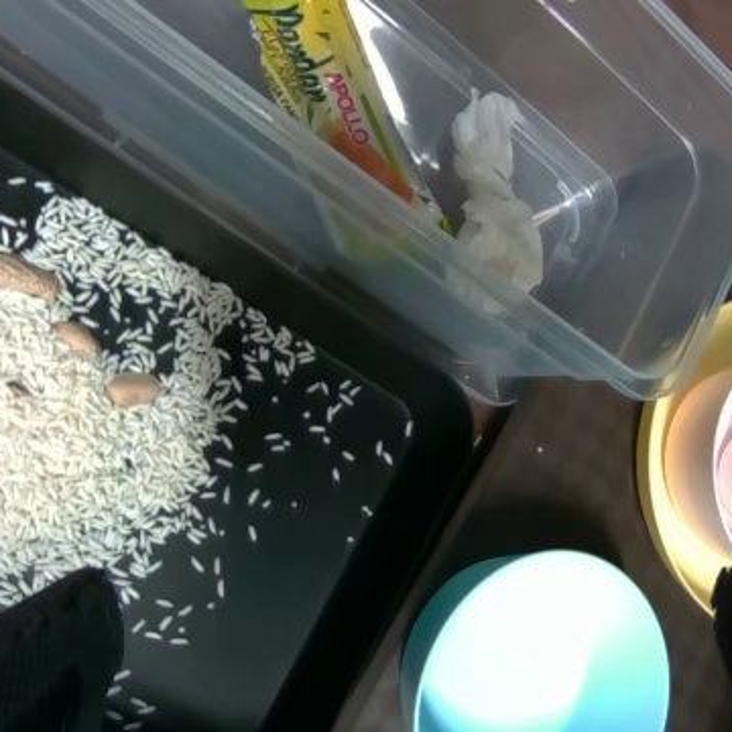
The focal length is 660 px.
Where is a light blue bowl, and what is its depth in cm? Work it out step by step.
Location: (537, 647)
Edge pixels: (407, 641), (663, 641)
Size in pixels = 663 − 407 = 256 px
Physical size ≈ 11.1 cm
Depth = focal length × physical size / size in pixels = 660 × 11.1 / 256 = 28.6 cm
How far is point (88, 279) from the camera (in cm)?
24.8
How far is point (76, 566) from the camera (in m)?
0.241
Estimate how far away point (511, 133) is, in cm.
30.1
